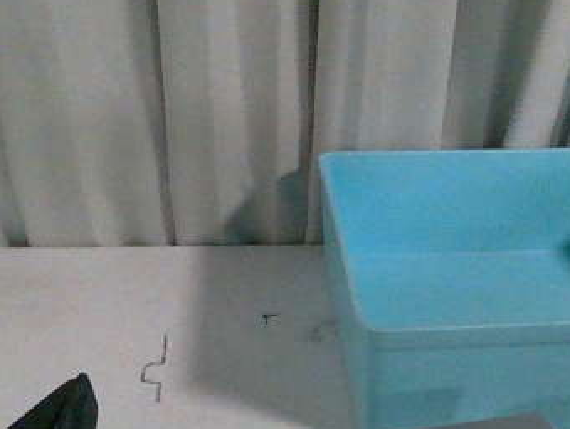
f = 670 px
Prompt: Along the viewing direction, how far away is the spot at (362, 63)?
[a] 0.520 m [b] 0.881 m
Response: [a]

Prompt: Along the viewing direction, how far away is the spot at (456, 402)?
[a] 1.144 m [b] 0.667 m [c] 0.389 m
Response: [c]

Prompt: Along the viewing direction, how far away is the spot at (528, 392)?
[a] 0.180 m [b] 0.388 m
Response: [b]

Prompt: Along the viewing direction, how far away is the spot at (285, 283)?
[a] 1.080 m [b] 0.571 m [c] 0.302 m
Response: [b]

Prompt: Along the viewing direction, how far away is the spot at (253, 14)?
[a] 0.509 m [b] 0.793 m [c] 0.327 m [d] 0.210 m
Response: [a]

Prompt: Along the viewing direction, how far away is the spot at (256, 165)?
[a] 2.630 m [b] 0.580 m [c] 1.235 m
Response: [b]

